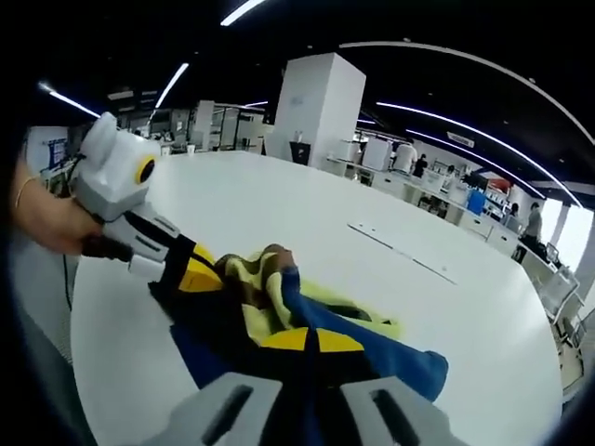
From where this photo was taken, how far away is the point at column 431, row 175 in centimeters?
182.6
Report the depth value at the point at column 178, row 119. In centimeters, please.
419.6
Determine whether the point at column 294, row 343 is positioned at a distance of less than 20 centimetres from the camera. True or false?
True
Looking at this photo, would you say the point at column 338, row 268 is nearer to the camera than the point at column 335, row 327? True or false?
False
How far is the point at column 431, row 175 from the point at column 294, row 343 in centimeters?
236.6
